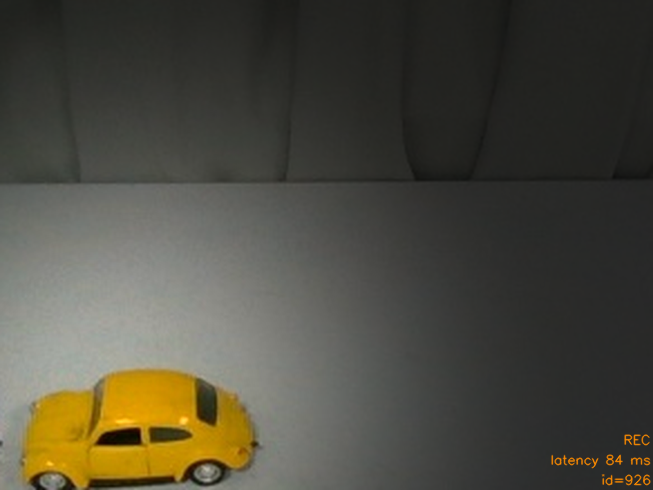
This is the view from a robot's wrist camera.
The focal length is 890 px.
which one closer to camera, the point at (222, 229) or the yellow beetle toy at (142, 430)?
the yellow beetle toy at (142, 430)
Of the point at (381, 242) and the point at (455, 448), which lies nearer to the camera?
the point at (455, 448)
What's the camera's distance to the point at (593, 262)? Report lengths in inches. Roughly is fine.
approx. 22 inches
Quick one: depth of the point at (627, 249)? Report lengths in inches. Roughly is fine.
approx. 23 inches
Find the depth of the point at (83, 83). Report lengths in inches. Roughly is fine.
approx. 21 inches
